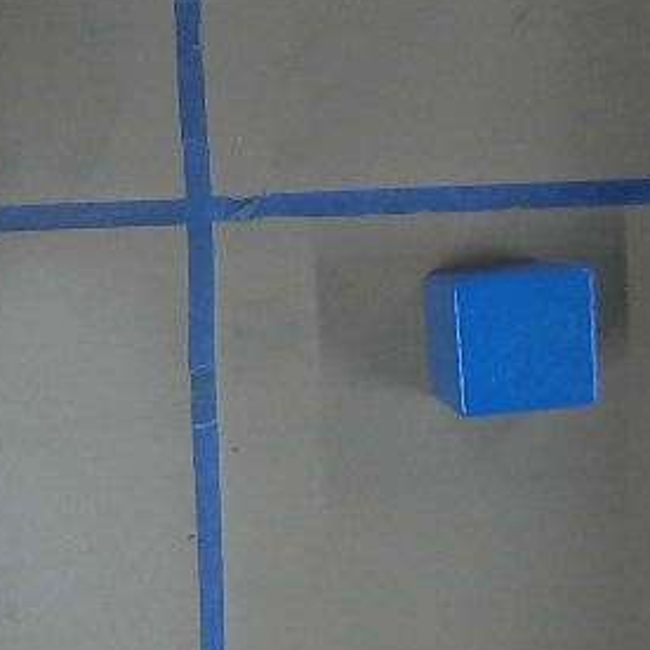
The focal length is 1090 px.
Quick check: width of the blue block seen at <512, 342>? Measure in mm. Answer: 59 mm
